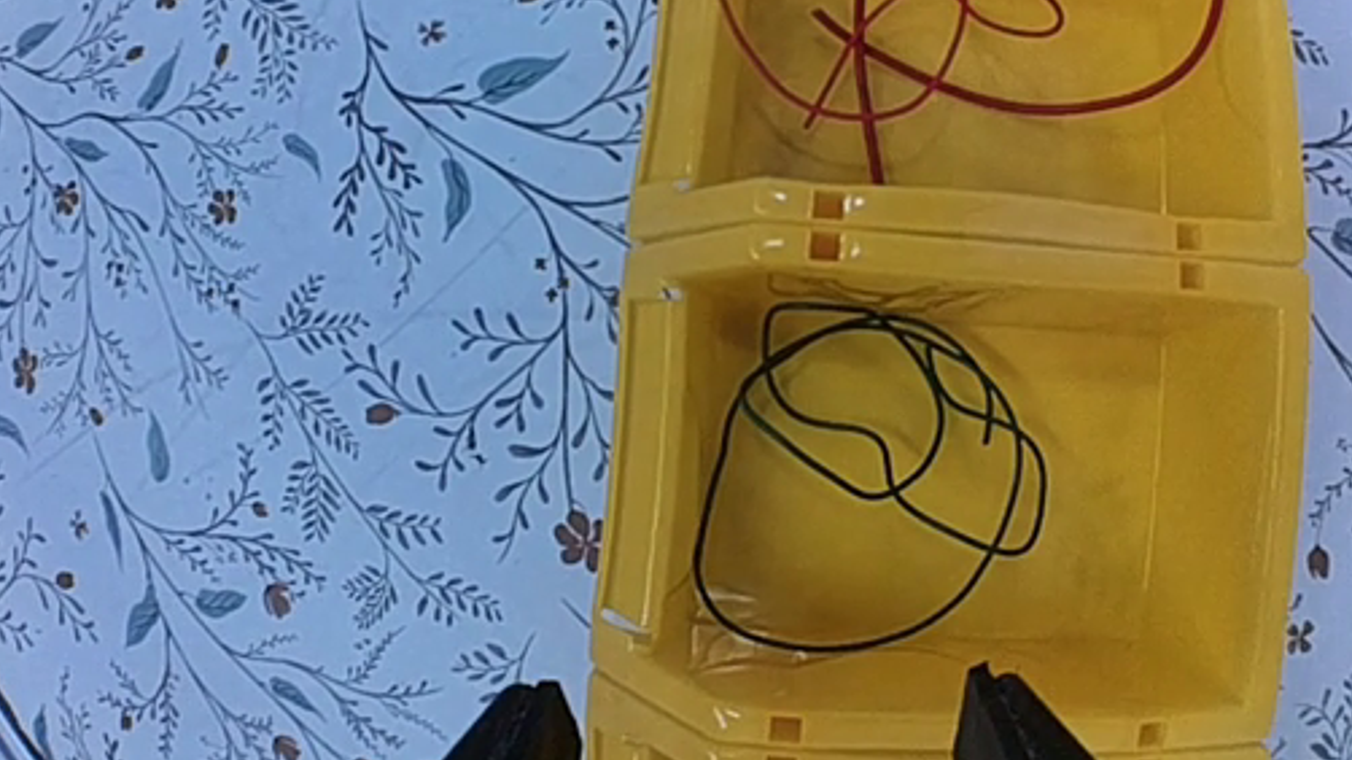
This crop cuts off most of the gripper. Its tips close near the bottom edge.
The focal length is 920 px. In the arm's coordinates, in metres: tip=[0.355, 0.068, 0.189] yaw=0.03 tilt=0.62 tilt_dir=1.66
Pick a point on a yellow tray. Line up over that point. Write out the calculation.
Yellow tray: at (960, 227)
Going straight down, the gripper lands at: (783, 534)
Offset right in the picture ≈ 0.043 m
Offset up in the picture ≈ 0.077 m
Picture right, in the arm's axes = (cos(yaw), sin(yaw)) = (cos(0.03), sin(0.03)) = (1.000, 0.030)
Picture up, in the arm's axes = (-sin(yaw), cos(yaw)) = (-0.030, 1.000)
Move = offset right * picture right + offset up * picture up = 0.043 * (1.000, 0.030) + 0.077 * (-0.030, 1.000) = (0.041, 0.078) m
Goal = tip + move = (0.355, 0.068) + (0.041, 0.078) = (0.396, 0.146) m
Length of the move = sqrt(0.041^2 + 0.078^2) = 0.088 m
Lined up to begin with (within 0.02 m)? 0.088 >= 0.02, so no
